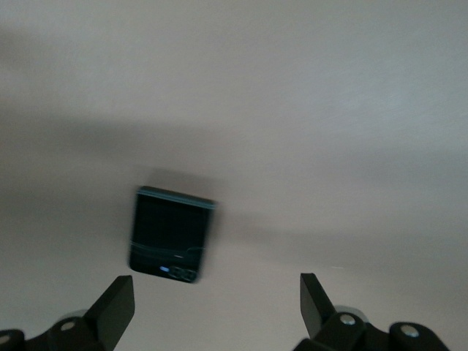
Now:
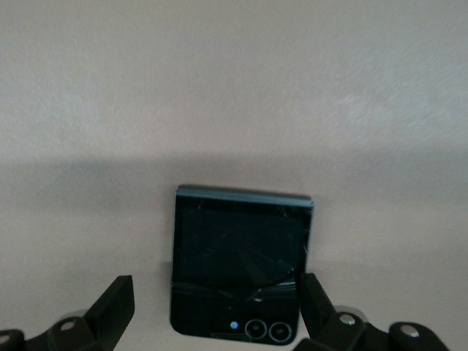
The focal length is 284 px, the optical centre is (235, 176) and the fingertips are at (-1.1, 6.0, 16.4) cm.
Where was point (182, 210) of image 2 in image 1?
[141, 203]
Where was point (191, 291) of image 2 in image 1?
[142, 249]
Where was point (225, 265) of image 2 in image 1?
[162, 234]
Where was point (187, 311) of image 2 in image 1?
[138, 258]
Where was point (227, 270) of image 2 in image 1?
[163, 237]
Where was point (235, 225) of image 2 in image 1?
[170, 214]
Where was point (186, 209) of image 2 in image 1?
[143, 202]
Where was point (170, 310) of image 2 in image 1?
[128, 257]
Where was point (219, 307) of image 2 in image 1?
[156, 258]
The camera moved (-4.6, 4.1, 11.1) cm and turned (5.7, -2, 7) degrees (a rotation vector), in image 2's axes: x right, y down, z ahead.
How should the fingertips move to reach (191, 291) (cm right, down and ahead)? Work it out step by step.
In image 1: (142, 249)
Lens distortion: small
Without the rotation = (142, 249) rotated by (-5.7, 2, -7) degrees = (161, 290)
Shift in x = 161 − 191 = -30 px
Pixels from centre = 161 − 235 = -74 px
Depth = (focal length × move right − pixels from centre × move ahead) ÷ shift = (284 × (-4.6) − (-74) × 11.1) ÷ (-30) = (-1306.4 − (-821.4)) ÷ (-30) = -485 ÷ (-30) = 16.2 cm
Right of the camera = (x − centre x) × depth ÷ focal length = (191 − 235) × 16.2 ÷ 284 = -2.5 cm
Down from the camera = (y − centre y) × depth ÷ focal length = (291 − 176) × 16.2 ÷ 284 = 6.6 cm
Offset = (right, down, depth) − fingertips = (-2.5, 6.6, 16.2) − (-1.1, 6.0, 16.4) = (-1.4, 0.6, -0.2) cm
If I closed now, would that point be between the fingertips? yes
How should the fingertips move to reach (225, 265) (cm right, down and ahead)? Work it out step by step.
In image 1: (162, 234)
Lens distortion: small
Without the rotation = (162, 234) rotated by (-5.7, 2, -7) degrees = (180, 272)
Shift in x = 180 − 225 = -45 px
Pixels from centre = 180 − 235 = -55 px
Depth = (focal length × move right − pixels from centre × move ahead) ÷ shift = (284 × (-4.6) − (-55) × 11.1) ÷ (-45) = (-1306.4 − (-610.5)) ÷ (-45) = -695.9 ÷ (-45) = 15.5 cm
Right of the camera = (x − centre x) × depth ÷ focal length = (225 − 235) × 15.5 ÷ 284 = -0.5 cm
Down from the camera = (y − centre y) × depth ÷ focal length = (265 − 176) × 15.5 ÷ 284 = 4.9 cm
Offset = (right, down, depth) − fingertips = (-0.5, 4.9, 15.5) − (-1.1, 6.0, 16.4) = (0.6, -1.1, -0.9) cm
If I closed now, would that point be between the fingertips? maybe
